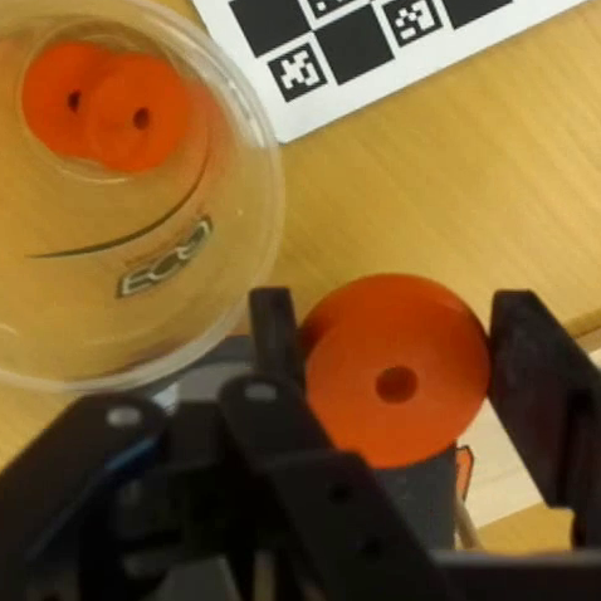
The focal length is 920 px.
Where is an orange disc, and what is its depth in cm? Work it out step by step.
Pixel: (415, 336)
Opposite edges: (388, 272), (408, 465)
Size in pixels = √((408 - 388)² + (465 - 272)²) = 194 px
True size ≈ 3.7 cm
Depth = focal length · true size / size in pixels = 920 · 3.7 / 194 = 17.5 cm
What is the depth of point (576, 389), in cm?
13.1
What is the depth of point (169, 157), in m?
0.310
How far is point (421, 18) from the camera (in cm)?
29.2
